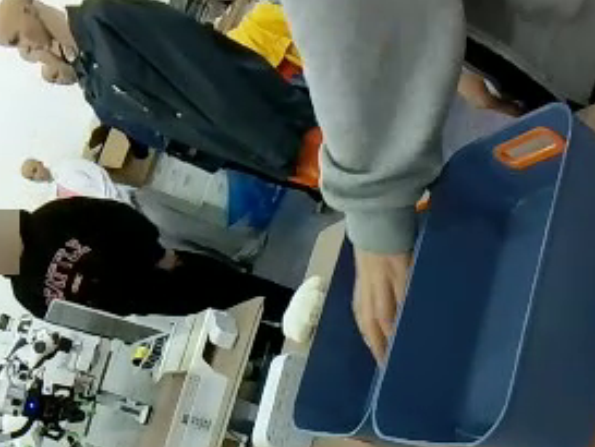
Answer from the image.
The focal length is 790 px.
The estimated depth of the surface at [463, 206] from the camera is 29.2 in.
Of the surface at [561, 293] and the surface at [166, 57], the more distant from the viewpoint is the surface at [166, 57].
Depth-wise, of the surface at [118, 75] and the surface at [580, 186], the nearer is the surface at [580, 186].
